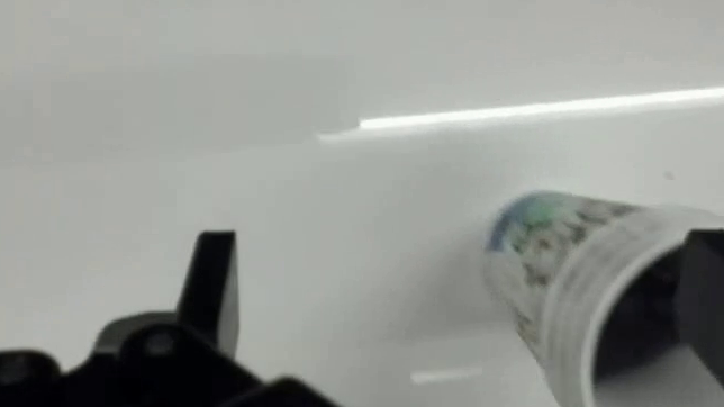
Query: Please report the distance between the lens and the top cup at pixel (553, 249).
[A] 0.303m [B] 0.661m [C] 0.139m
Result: A
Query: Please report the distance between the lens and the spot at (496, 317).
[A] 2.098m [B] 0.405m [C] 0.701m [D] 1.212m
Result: B
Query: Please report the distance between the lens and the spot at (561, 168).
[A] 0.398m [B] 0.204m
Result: A
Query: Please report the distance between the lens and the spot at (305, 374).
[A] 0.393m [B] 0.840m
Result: A
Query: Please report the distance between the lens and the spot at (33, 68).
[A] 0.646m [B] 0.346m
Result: B
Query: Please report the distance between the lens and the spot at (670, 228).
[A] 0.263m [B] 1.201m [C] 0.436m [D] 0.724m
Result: A
